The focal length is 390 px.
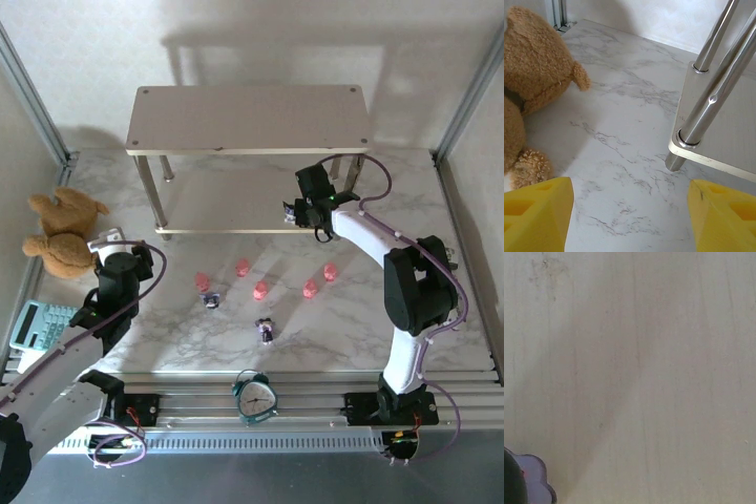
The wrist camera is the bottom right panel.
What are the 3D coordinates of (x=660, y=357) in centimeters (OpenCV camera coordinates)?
(1.0, -0.7, 12.6)

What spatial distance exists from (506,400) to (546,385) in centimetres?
1.4

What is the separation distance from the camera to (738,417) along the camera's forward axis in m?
0.121

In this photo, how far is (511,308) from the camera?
134mm

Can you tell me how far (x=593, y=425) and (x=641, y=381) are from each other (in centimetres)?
2.1

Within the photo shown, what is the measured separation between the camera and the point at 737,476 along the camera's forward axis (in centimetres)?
11.7

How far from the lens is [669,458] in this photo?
0.395 feet

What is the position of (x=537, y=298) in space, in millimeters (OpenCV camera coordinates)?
(-32, -27, 134)

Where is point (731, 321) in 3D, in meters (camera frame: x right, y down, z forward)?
(0.033, -0.019, 0.126)

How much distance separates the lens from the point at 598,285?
0.436ft

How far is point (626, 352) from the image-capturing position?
0.128m

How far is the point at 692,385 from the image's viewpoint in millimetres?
124

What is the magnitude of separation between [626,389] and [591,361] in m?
0.015

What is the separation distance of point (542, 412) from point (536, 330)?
1.11 inches

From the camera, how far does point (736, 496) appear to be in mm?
116

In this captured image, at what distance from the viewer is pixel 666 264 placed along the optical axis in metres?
0.132

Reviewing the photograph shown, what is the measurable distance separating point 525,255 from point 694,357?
2.74 inches
